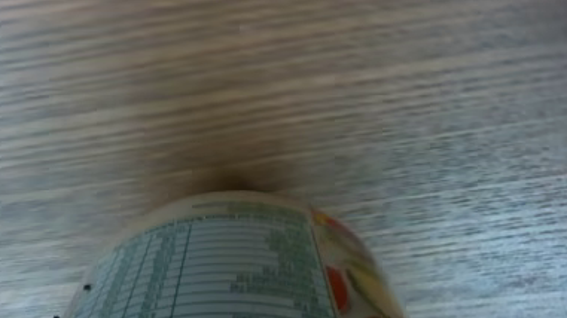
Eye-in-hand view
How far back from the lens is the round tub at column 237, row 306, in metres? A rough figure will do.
around 0.07 metres

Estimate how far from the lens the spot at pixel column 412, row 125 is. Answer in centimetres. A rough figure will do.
around 12 centimetres

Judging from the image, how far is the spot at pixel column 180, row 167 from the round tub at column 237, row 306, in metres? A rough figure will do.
around 0.06 metres

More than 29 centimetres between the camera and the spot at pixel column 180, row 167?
no

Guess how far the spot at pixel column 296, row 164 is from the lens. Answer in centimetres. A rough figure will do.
around 12 centimetres

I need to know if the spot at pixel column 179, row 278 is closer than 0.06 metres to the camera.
no

